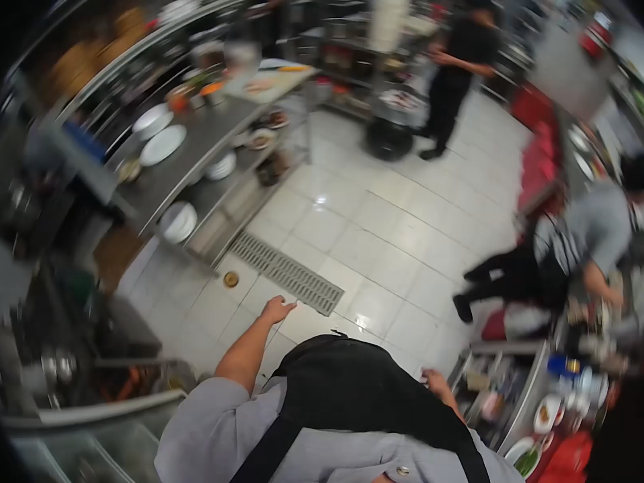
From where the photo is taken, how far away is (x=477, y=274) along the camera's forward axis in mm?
1418

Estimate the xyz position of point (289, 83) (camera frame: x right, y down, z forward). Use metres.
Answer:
(-0.159, -0.737, 0.971)

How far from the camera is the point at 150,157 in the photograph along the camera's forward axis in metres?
0.796

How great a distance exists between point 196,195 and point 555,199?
211.1 centimetres

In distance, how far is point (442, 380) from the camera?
22.23 inches

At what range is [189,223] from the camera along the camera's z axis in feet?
3.508

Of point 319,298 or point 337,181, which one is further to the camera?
point 337,181

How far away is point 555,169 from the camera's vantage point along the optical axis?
1026 millimetres

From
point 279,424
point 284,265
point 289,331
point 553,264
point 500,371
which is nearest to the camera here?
point 279,424

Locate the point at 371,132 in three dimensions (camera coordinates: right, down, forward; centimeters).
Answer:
(33.4, -75.9, 156.6)

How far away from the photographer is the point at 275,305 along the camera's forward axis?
0.714 m

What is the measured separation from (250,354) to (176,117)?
1.141 metres

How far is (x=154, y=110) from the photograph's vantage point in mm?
851

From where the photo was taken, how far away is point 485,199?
5.641ft

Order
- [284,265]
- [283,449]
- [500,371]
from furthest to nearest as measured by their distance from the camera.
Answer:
[284,265] > [500,371] > [283,449]

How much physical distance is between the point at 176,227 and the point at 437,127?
176.0cm

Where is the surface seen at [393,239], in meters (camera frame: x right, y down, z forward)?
(0.490, -0.014, 1.647)

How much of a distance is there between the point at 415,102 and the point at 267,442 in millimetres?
1761

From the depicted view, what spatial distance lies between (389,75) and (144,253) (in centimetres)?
240.0

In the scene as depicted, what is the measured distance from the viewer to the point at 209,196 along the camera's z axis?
1249mm

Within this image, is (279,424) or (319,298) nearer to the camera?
(279,424)

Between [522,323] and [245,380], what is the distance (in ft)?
3.865

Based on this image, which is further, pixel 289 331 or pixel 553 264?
pixel 289 331
